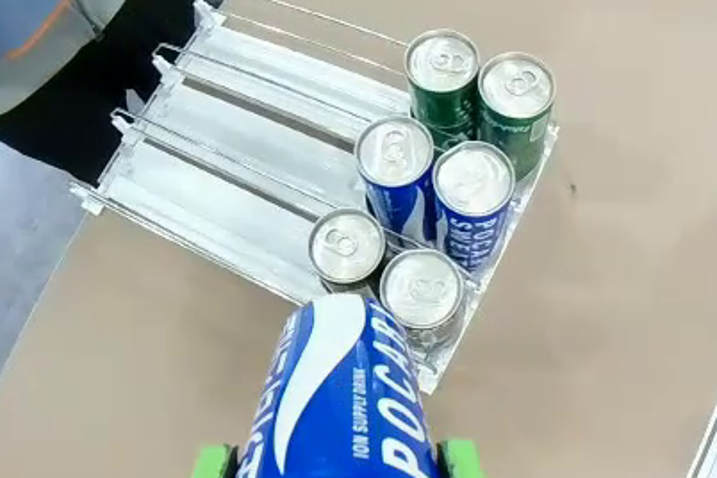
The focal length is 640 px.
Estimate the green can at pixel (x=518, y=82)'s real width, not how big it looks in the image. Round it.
About 2 inches
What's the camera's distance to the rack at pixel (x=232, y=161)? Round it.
About 23 inches
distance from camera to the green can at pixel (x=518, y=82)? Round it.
About 16 inches
